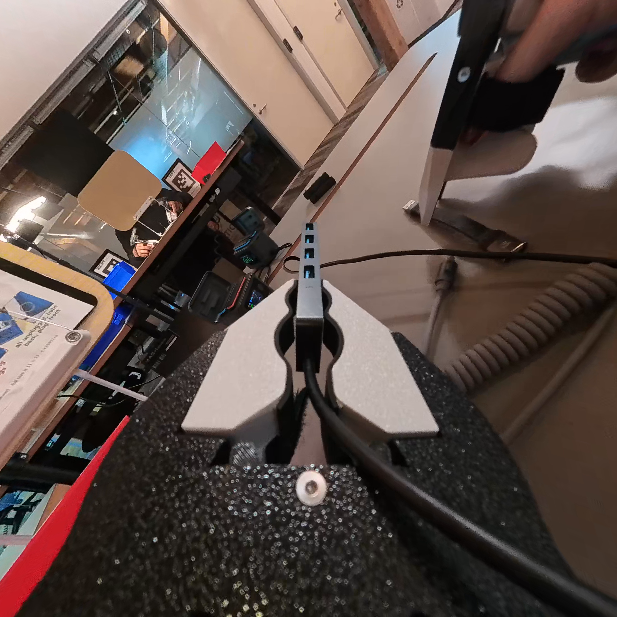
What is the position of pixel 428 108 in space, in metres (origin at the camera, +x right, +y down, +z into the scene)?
(0.175, -0.293, 0.379)

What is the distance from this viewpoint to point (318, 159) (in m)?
3.643

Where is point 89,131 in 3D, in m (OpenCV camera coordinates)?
(-0.951, -0.766, 1.122)

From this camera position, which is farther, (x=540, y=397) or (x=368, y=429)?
(x=540, y=397)

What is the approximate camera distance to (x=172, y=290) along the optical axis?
279.8 cm

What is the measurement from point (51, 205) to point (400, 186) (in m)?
1.726

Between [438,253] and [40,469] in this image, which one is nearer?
[438,253]

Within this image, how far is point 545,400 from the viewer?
116 millimetres

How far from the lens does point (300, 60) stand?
3600 millimetres

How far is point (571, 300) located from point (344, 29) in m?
5.577

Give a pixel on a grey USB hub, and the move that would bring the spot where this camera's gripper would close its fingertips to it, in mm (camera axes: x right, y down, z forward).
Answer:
(309, 267), offset (1, -6, -20)

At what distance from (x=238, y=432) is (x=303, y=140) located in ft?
15.231

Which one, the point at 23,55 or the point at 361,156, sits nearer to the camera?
the point at 361,156

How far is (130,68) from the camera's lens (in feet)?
9.465

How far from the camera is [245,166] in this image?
12.103ft

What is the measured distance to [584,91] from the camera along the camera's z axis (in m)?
0.200

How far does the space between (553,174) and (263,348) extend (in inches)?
9.15

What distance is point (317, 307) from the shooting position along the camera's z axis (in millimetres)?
103
